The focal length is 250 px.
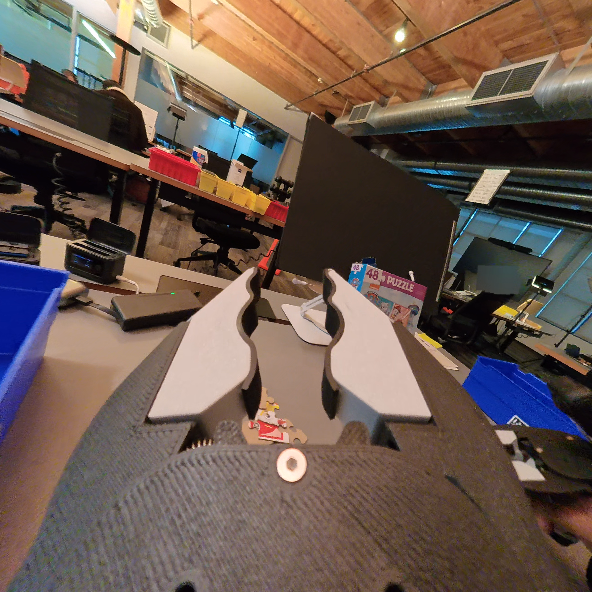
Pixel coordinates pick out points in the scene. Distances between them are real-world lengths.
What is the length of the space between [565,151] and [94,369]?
614.7cm

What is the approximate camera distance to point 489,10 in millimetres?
2012

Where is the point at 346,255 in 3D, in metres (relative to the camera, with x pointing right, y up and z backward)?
(0.100, 0.081, -0.496)

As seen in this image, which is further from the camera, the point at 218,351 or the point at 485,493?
the point at 218,351

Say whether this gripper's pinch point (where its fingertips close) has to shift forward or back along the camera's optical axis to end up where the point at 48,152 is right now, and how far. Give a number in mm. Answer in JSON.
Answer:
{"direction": "forward", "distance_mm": 1093}

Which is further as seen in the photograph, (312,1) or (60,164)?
(312,1)

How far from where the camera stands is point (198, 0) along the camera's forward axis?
4.283m

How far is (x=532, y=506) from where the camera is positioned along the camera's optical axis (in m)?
0.266

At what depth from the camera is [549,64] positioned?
85.13 inches

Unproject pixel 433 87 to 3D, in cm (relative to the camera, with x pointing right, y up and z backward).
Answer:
(228.4, 348.1, -413.9)

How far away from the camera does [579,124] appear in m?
3.190

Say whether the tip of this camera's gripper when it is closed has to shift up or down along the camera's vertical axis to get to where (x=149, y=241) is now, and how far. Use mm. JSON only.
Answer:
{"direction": "up", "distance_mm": 531}

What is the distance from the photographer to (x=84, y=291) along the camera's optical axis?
1.204 feet

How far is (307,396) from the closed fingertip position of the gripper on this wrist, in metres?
0.298

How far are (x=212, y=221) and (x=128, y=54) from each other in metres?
4.883

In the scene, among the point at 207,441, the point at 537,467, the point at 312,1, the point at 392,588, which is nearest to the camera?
the point at 392,588

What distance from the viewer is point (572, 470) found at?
259 mm

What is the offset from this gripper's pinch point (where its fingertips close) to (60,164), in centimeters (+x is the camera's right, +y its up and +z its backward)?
(-120.7, 66.2, -112.3)

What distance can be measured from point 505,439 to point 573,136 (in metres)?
5.235

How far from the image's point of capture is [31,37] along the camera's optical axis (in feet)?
13.169

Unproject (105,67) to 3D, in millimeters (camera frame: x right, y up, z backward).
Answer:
(-3534, 4225, -4603)

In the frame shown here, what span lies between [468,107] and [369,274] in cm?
361.1

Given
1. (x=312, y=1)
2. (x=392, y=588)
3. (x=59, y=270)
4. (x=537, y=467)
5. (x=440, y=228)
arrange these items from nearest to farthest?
(x=392, y=588)
(x=59, y=270)
(x=537, y=467)
(x=440, y=228)
(x=312, y=1)

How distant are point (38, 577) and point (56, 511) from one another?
1.0cm

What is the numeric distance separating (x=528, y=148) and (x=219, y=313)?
6.174 metres

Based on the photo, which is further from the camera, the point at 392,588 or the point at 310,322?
the point at 310,322

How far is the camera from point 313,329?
1.984 feet
